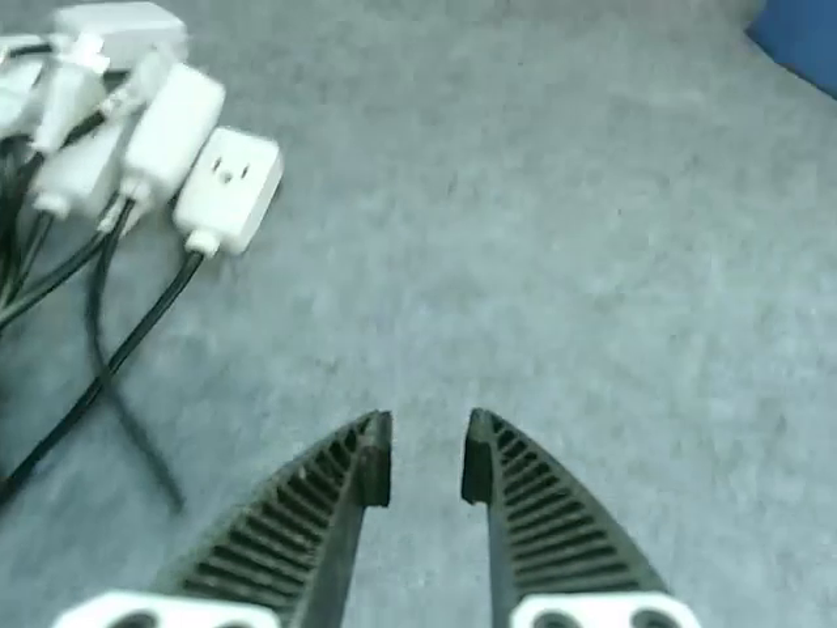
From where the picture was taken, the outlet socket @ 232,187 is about 9.0 inches away.
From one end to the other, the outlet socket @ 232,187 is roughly 1.7 inches.
